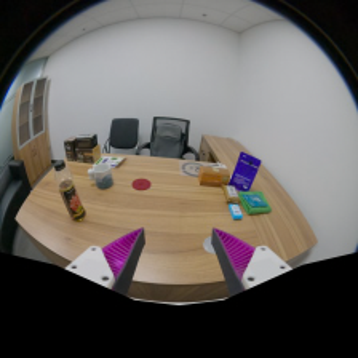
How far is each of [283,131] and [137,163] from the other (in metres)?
1.113

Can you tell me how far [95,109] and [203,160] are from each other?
170.5cm

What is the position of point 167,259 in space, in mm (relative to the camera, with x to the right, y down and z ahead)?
(-38, 239, 358)

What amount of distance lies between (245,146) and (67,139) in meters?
1.702

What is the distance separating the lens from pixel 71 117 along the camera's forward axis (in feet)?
5.060

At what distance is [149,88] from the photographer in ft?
5.032

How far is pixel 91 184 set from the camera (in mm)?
582

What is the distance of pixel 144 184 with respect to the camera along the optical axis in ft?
2.127

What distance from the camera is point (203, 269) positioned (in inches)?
13.45

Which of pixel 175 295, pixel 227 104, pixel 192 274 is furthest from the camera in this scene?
pixel 227 104

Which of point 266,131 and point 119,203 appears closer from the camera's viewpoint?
point 119,203

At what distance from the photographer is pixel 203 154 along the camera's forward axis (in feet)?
4.897

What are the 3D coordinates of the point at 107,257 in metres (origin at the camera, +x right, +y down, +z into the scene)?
(-0.055, 0.061, 0.083)

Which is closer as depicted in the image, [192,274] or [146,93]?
[192,274]

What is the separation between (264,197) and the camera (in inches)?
24.88

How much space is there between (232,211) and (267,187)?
43.7cm

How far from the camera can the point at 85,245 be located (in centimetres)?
33.0
